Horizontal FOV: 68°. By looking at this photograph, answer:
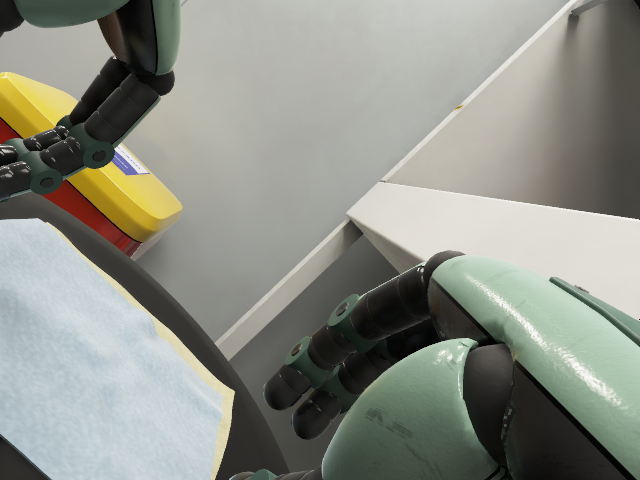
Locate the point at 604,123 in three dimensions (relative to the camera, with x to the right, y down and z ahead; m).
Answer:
(0.577, -0.236, 0.964)

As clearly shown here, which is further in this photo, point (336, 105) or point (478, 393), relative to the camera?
point (336, 105)

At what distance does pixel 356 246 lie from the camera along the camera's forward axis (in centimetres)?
106.1

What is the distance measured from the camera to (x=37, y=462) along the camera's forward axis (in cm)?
15.4

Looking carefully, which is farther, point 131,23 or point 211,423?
point 211,423

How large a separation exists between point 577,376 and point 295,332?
1.036 m

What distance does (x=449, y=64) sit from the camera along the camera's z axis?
3.351 ft

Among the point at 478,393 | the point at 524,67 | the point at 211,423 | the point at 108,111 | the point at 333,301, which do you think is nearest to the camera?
the point at 478,393

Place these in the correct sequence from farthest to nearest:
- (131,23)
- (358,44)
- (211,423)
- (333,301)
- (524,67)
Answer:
(333,301) > (358,44) > (524,67) > (211,423) > (131,23)

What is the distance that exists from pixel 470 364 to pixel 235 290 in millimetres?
997

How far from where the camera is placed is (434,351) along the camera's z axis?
0.264 ft

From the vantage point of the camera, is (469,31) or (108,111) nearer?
(108,111)

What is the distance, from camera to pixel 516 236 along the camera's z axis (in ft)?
1.257

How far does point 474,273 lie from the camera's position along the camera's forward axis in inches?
3.87

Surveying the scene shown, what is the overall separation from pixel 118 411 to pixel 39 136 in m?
0.119

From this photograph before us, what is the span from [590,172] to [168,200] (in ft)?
2.746

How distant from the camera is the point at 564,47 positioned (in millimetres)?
931

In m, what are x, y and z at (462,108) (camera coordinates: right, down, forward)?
(0.278, -0.257, 0.929)

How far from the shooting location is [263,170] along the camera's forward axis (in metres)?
1.013

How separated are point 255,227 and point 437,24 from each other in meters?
0.579

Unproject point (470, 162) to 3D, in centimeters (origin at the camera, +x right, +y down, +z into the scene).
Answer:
(30.0, -15.4, 94.7)

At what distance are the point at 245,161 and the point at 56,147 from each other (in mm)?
838

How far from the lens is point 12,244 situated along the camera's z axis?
0.777 feet
